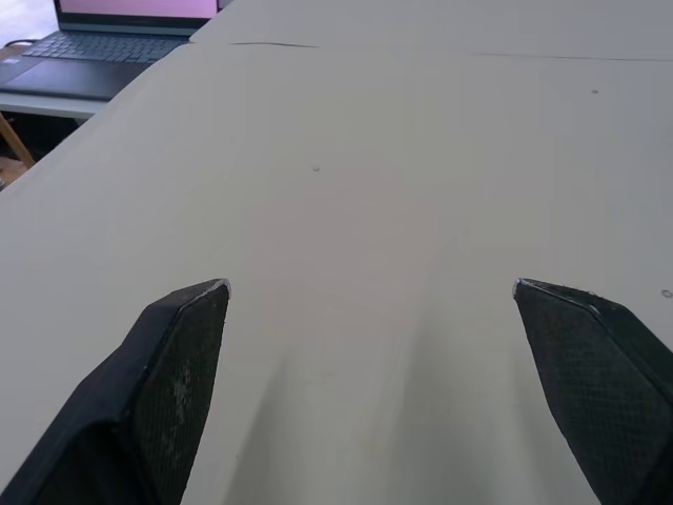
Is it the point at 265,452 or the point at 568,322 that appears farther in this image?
the point at 265,452

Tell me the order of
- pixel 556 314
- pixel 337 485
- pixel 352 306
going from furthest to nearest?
pixel 352 306 → pixel 337 485 → pixel 556 314

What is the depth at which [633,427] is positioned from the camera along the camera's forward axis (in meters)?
0.062

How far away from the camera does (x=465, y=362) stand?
13.9 cm

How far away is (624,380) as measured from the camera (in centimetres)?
6.4

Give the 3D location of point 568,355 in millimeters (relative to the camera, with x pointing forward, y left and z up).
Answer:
(79, -44, -20)

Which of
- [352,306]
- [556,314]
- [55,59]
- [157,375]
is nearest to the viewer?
[157,375]

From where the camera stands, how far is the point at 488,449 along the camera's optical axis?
0.389 ft

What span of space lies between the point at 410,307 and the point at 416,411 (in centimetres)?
4.0

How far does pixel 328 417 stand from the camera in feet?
0.431

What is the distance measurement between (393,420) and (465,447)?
0.073 ft

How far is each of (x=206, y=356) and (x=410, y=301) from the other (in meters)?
0.094

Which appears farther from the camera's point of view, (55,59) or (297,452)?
(55,59)

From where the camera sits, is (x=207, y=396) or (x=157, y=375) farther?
(x=207, y=396)

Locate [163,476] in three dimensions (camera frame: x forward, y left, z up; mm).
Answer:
(63, 27, -34)

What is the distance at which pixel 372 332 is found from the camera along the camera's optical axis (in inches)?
5.97

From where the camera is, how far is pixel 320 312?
0.159 meters

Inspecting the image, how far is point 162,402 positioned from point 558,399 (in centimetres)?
7.5

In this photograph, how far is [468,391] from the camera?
13.2 cm

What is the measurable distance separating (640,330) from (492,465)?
67 millimetres

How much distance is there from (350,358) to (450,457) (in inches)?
1.74

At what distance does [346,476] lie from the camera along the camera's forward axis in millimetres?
119

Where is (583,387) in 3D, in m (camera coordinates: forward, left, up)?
(0.074, -0.045, -0.025)
